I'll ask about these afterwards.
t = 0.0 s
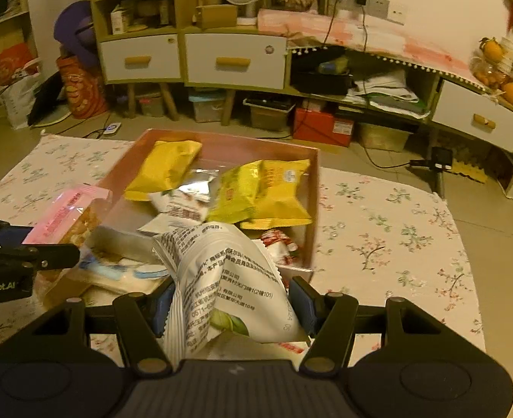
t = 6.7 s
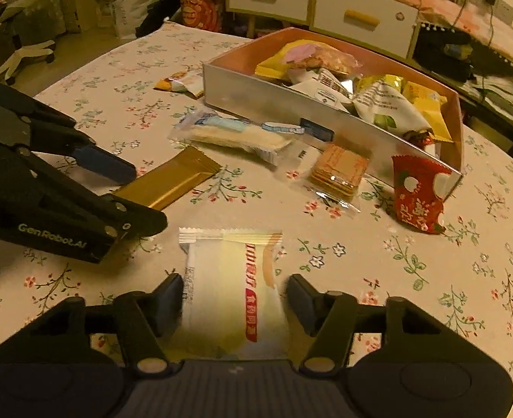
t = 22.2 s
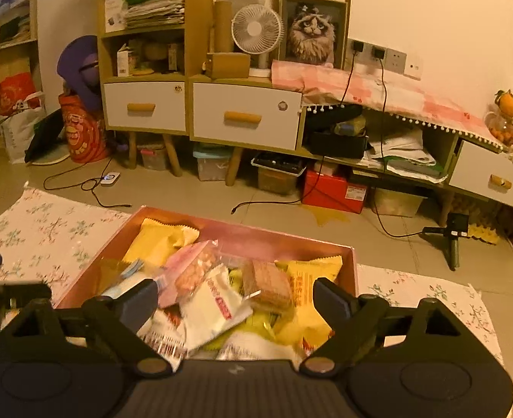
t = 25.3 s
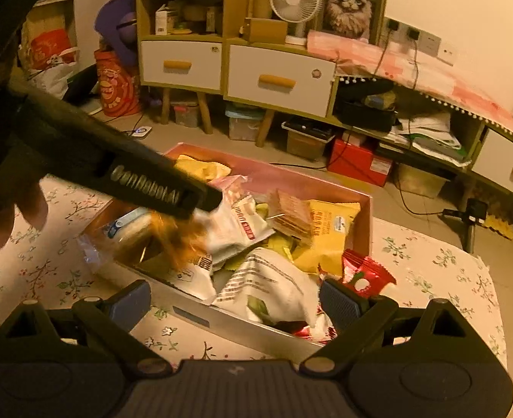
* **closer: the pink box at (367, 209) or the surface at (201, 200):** The surface at (201, 200)
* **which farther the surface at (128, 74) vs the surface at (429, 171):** The surface at (128, 74)
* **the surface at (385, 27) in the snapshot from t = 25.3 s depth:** 84cm
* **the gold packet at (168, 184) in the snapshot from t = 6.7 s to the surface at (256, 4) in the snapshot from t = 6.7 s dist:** 109cm
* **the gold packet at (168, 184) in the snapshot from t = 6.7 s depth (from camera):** 20cm
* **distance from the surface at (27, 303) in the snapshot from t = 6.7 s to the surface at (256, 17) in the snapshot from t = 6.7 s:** 124cm
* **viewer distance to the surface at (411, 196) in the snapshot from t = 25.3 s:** 96cm
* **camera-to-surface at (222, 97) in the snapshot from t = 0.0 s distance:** 105cm
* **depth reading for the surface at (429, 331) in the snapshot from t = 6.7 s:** 7cm
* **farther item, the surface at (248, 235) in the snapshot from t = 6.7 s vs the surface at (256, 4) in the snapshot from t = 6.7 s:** The surface at (256, 4) in the snapshot from t = 6.7 s
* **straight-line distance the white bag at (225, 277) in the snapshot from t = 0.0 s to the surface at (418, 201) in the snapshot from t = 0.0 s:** 38cm
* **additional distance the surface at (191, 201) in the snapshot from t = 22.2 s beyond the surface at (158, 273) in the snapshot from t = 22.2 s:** 77cm
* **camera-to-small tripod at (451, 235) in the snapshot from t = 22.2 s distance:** 79cm
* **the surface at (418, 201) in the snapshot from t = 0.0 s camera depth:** 38cm
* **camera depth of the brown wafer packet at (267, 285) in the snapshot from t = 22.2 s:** 21cm
